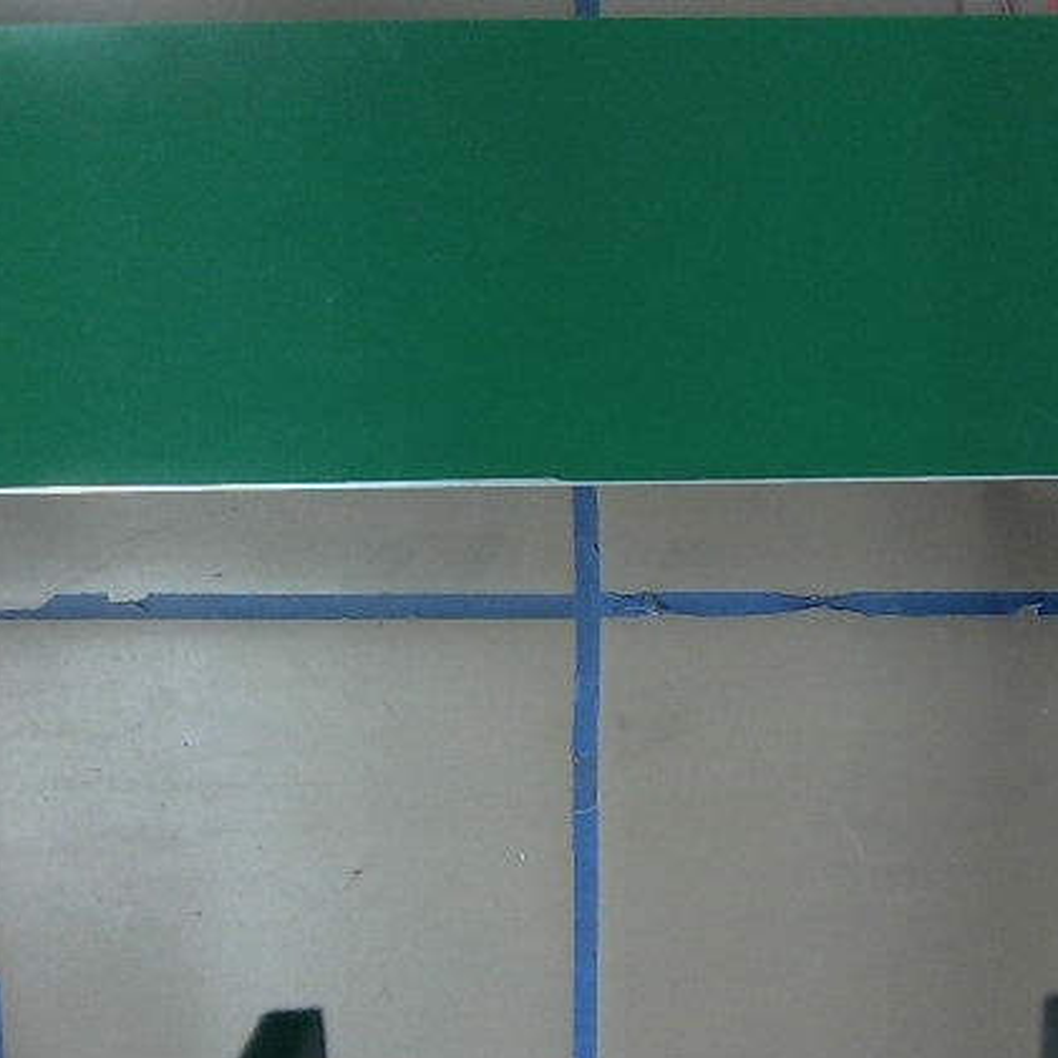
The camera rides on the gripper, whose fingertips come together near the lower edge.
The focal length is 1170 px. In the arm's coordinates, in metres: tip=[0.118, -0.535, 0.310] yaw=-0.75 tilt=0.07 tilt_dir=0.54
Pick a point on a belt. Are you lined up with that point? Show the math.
Belt: pixel (585, 253)
Spot straight below the gripper: (607, 711)
Error right in the picture ~ -0.006 m
Error up in the picture ~ 0.163 m
Picture right, in the arm's axes = (cos(yaw), sin(yaw)) = (cos(-0.75), sin(-0.75)) = (0.732, -0.682)
Picture up, in the arm's axes = (-sin(yaw), cos(yaw)) = (0.682, 0.732)
Move = error right * picture right + error up * picture up = -0.006 * (0.732, -0.682) + 0.163 * (0.682, 0.732) = (0.107, 0.123) m
Goal = tip + move = (0.118, -0.535) + (0.107, 0.123) = (0.225, -0.412) m
Length of the move = sqrt(0.107**2 + 0.123**2) = 0.163 m
Lined up (within 0.02 m)? 0.163 >= 0.02, so no
